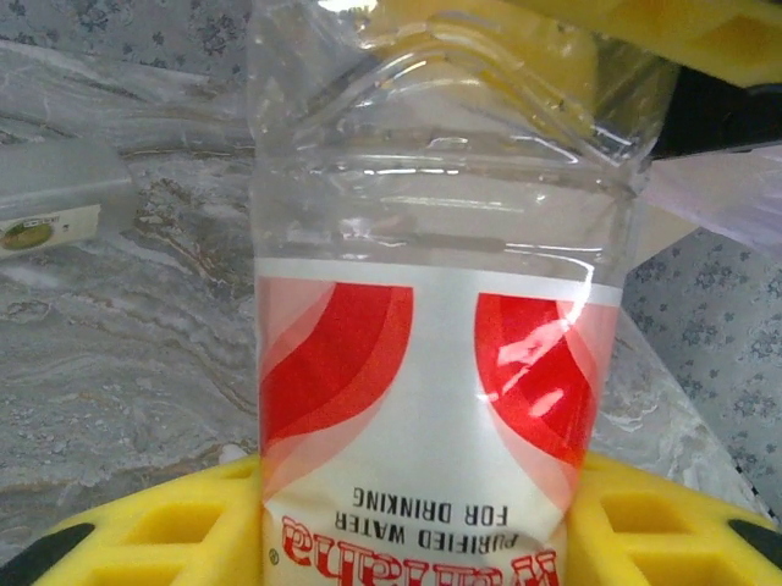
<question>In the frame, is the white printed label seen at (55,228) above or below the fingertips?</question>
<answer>above</answer>
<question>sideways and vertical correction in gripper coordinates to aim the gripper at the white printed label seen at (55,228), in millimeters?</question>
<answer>left by 224 millimetres, down by 22 millimetres</answer>
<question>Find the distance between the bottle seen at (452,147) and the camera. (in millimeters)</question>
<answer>57 millimetres</answer>
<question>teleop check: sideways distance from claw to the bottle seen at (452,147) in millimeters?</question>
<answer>right by 5 millimetres</answer>
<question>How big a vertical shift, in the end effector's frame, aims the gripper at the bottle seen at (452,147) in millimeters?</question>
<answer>up by 63 millimetres</answer>
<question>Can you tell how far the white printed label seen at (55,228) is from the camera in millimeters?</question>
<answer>306 millimetres</answer>
